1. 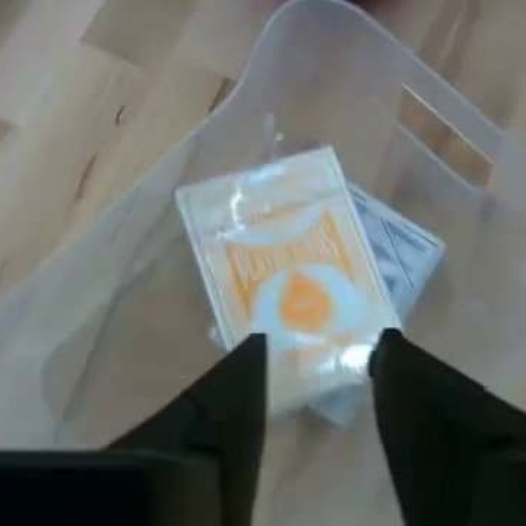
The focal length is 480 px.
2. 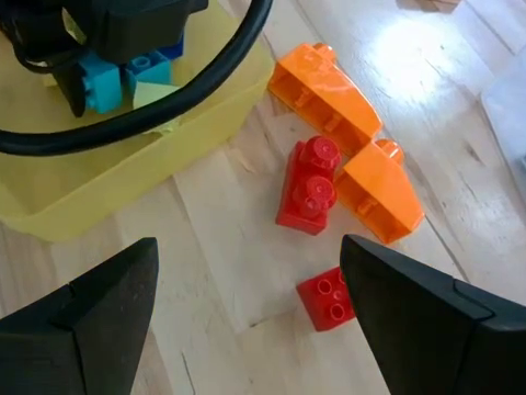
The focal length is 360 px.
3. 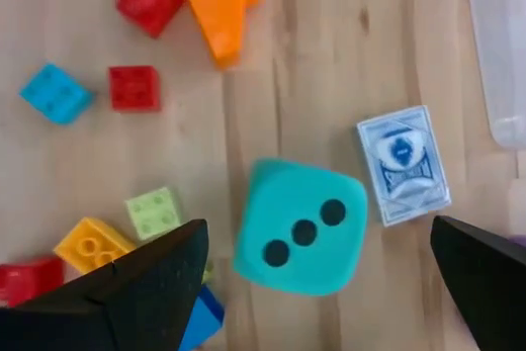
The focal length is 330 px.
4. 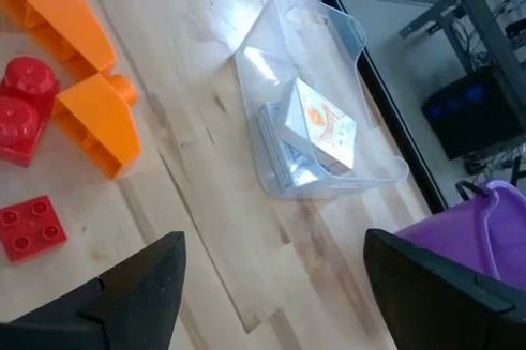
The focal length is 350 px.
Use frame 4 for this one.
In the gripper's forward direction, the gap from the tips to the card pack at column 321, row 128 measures 26.0cm.
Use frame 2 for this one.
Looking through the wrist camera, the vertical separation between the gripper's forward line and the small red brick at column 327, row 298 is 8.1cm down.
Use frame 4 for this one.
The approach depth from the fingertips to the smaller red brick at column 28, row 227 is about 8.7cm.
